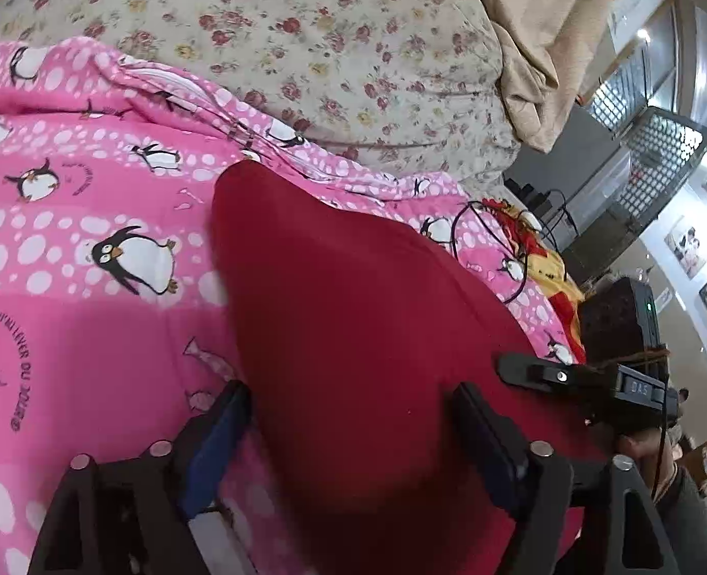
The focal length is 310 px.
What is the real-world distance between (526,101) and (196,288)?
0.832 meters

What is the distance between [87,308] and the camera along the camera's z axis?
0.094m

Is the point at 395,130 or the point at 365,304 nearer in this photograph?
the point at 365,304

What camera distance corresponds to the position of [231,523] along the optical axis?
0.074 m

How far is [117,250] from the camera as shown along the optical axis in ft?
0.403

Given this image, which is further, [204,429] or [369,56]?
[369,56]

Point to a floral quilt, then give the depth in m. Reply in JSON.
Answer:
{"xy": [302, 37], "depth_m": 0.310}

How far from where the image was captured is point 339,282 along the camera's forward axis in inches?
5.09

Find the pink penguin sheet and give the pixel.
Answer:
(74, 276)

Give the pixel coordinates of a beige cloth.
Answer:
[556,37]

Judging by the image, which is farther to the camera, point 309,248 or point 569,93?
point 569,93

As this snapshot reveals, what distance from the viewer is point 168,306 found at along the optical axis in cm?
12.1

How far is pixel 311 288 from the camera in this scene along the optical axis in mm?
126

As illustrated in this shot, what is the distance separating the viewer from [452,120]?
1.681 ft

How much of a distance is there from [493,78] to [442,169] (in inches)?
11.22

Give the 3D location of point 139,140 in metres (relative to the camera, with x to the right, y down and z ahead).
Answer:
(-0.193, -0.135, 0.211)

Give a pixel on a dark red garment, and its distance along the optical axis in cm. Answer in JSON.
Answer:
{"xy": [353, 327], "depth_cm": 11.7}

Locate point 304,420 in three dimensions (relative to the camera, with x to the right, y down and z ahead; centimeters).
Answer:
(-1.7, 4.5, 9.9)

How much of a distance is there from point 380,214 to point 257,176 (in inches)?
8.69

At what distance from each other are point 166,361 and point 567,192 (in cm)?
115.6

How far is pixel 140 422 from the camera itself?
80 millimetres
